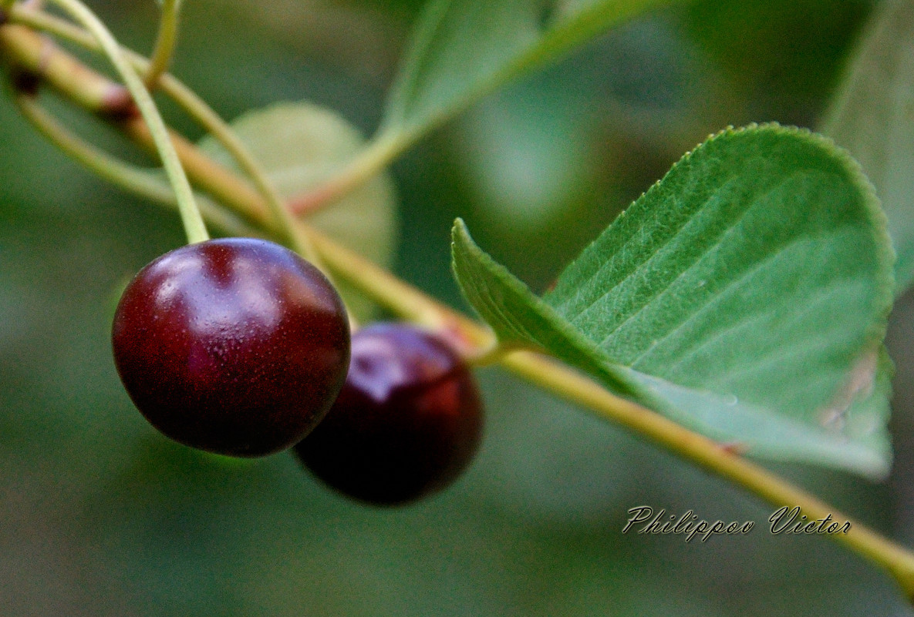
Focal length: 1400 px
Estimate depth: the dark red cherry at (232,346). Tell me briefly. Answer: Measured from the camera, the dark red cherry at (232,346) is 4.3 in away.
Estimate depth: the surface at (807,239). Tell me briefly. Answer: Measured from the camera, the surface at (807,239) is 4.1 in away.
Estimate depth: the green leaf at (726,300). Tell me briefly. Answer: Measured from the camera, the green leaf at (726,300) is 4.2 in away.
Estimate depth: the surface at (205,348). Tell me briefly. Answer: Measured from the camera, the surface at (205,348) is 4.3 in away.
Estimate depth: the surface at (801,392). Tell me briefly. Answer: Measured from the camera, the surface at (801,392) is 3.8 in away.
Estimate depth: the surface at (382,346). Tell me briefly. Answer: Measured from the camera, the surface at (382,346) is 5.7 in away.
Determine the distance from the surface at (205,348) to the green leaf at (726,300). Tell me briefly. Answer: From the surface at (205,348) to the green leaf at (726,300) it is 1.6 in.
